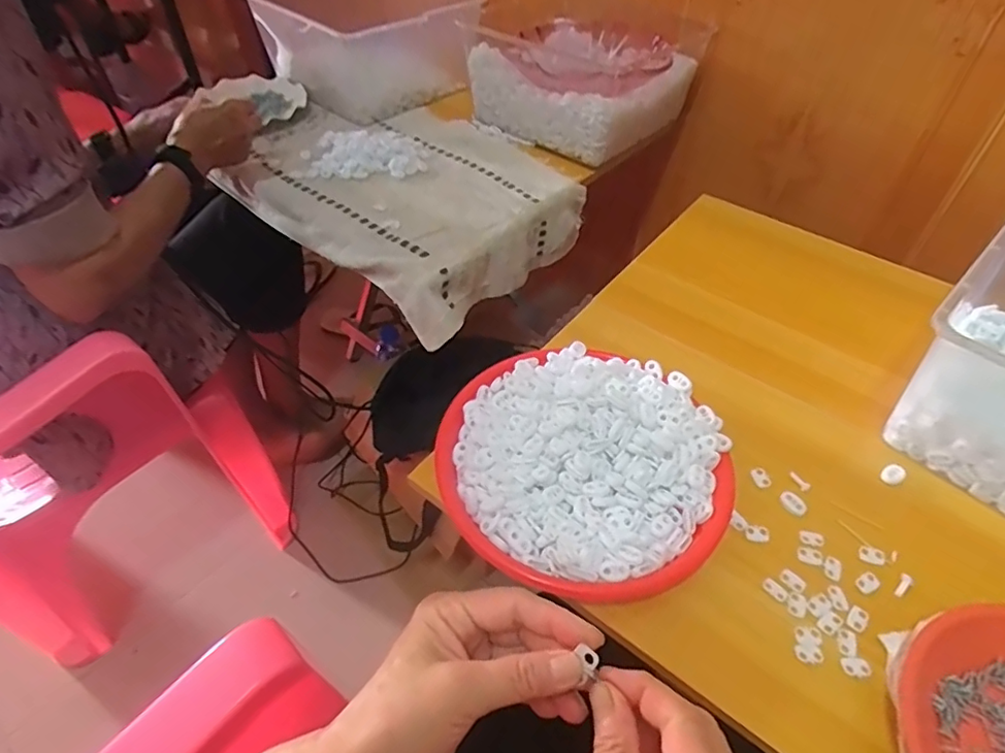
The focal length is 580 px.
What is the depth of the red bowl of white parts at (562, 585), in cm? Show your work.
Opposite edges: (447, 408), (704, 564)
True size ≈ 25.6 cm
Apparent size = √((704 - 447)² + (564 - 408)²) = 301 px
Depth = focal length × true size / apparent size = 580 × 25.6 / 301 = 49.3 cm
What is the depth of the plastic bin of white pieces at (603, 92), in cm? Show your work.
Opposite edges: (466, 59), (697, 69)
True size ≈ 35.8 cm
Apparent size = √((697 - 466)² + (69 - 59)²) = 231 px
Depth = focal length × true size / apparent size = 580 × 35.8 / 231 = 89.9 cm
